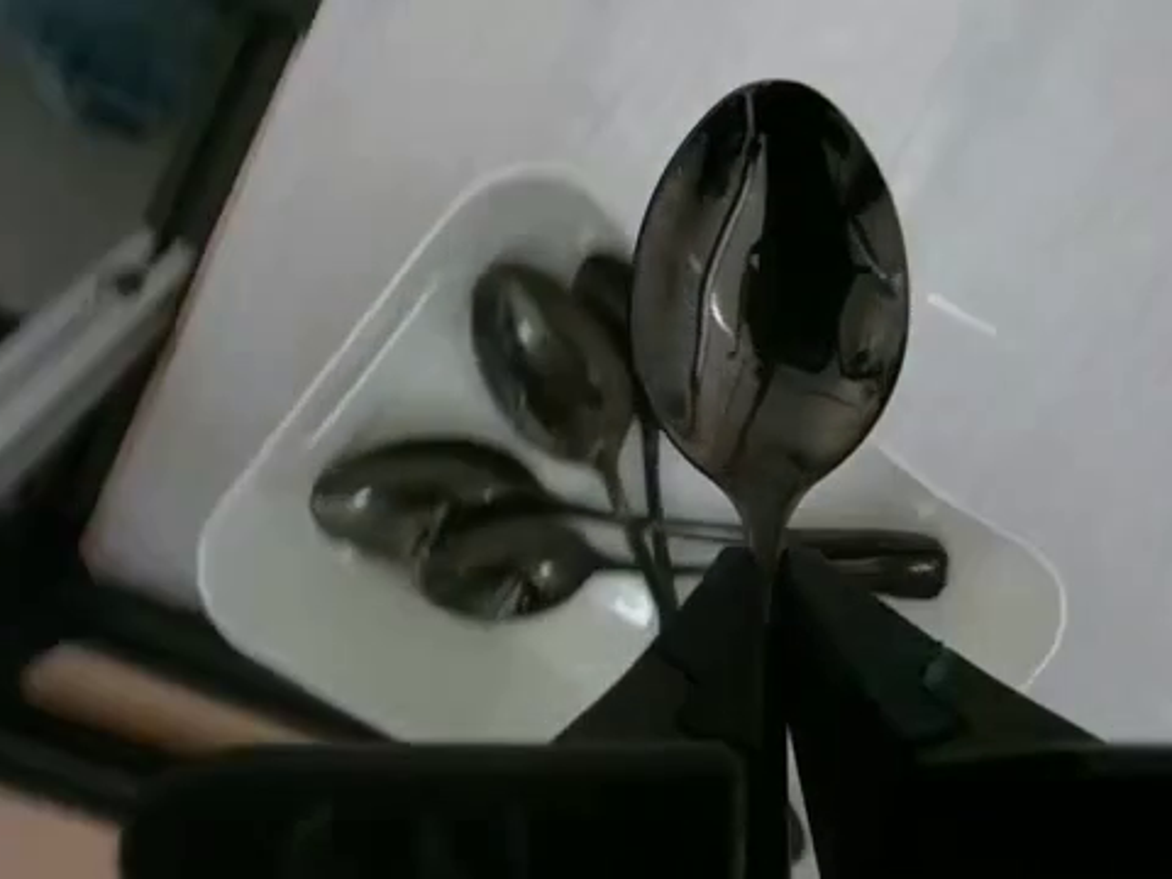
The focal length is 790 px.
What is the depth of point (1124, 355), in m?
0.29
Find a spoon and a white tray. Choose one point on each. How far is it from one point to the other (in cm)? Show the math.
Spoon: pixel (555, 374), depth ≈ 23.6 cm
White tray: pixel (435, 675), depth ≈ 25.7 cm
Gap in the image plane ≈ 10.5 cm
Depth gap = 25.7 - 23.6 = 2.1 cm
Straight-line distance = √(gap in the image plane² + depth gap²) = √(10.5² + 2.1²) = 10.7 cm
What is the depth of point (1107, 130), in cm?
27.9
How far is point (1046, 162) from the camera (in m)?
0.28
